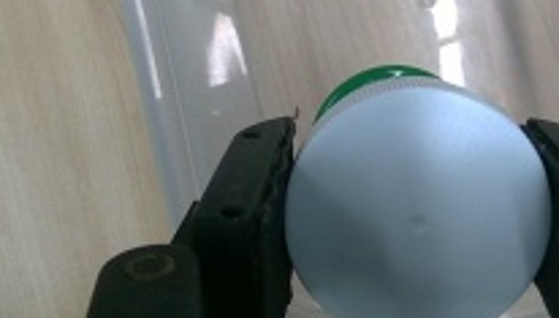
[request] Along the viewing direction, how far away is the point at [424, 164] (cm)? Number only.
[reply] 8.3
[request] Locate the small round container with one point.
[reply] [416, 224]
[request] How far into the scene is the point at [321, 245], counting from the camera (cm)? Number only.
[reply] 8.8
